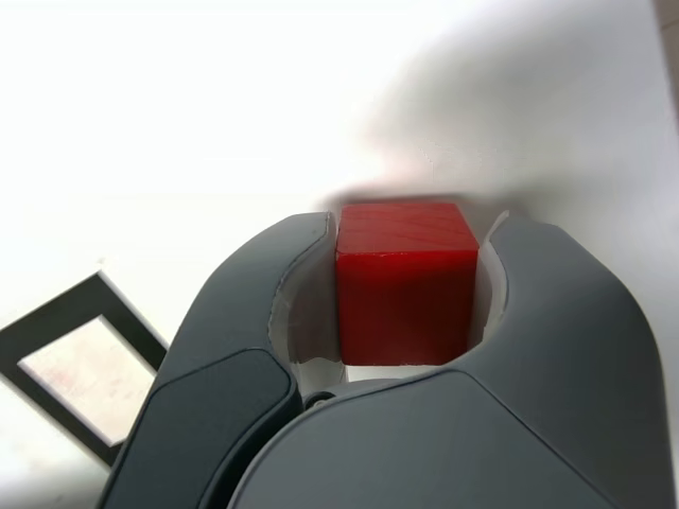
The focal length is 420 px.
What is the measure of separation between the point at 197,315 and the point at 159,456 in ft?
0.098

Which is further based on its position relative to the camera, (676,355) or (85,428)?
(85,428)

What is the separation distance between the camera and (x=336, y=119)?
151 mm

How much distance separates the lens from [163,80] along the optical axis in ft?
0.489

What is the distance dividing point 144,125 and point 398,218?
0.103 meters

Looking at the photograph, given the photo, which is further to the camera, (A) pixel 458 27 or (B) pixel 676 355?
(B) pixel 676 355

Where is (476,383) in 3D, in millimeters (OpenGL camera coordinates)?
(21, -19, -61)

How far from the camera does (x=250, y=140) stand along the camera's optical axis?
0.156 meters

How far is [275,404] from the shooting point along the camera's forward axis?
0.216 feet

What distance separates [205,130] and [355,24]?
66 mm

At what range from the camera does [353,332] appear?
123 mm

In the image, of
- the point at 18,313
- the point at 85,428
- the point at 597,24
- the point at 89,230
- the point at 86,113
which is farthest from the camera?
the point at 85,428

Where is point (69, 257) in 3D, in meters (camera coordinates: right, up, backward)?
(-0.120, -0.001, -0.185)

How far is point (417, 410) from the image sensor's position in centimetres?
5.9

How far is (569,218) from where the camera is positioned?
0.161m

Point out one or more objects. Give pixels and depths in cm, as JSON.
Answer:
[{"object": "red cube", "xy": [404, 281], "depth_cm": 11.3}]

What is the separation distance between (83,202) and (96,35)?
0.066 metres

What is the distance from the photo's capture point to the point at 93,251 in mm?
183
